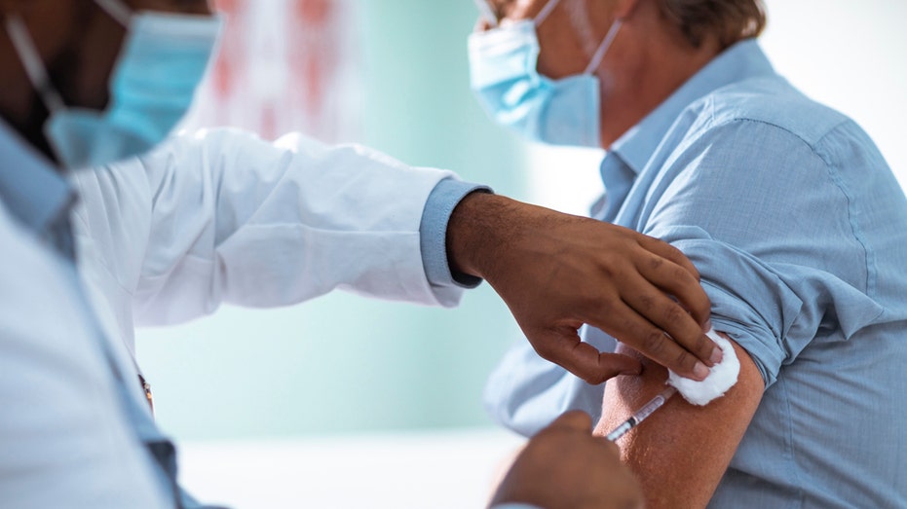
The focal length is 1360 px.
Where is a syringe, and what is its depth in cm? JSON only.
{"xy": [642, 414], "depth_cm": 90.4}
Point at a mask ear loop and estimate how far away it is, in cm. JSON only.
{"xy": [603, 47], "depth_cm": 125.5}
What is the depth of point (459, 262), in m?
1.027
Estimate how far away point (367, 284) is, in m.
1.082
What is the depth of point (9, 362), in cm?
65.4
